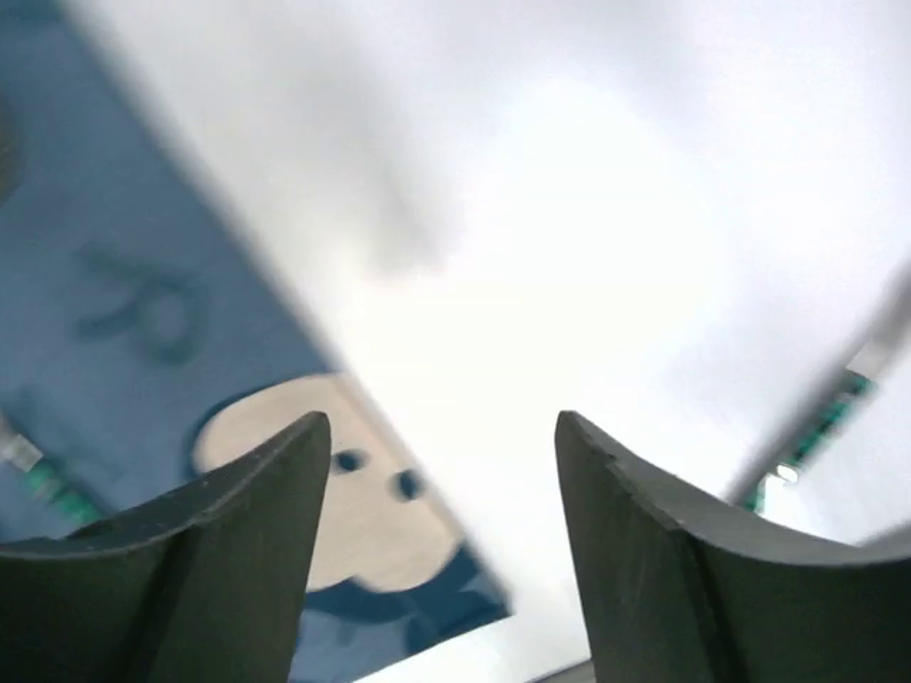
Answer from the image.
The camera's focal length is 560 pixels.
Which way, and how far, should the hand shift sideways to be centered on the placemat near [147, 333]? 13.5 cm to the left.
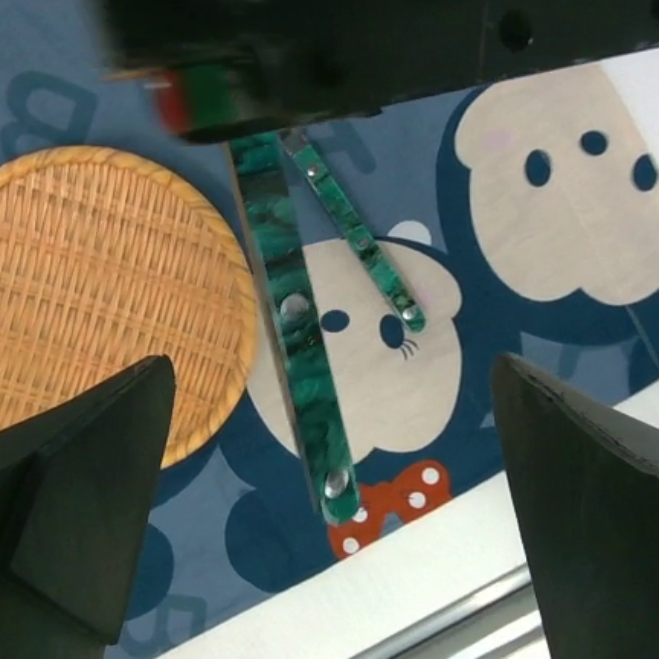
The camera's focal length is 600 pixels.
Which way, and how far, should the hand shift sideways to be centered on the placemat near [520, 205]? 10.1 cm to the right.
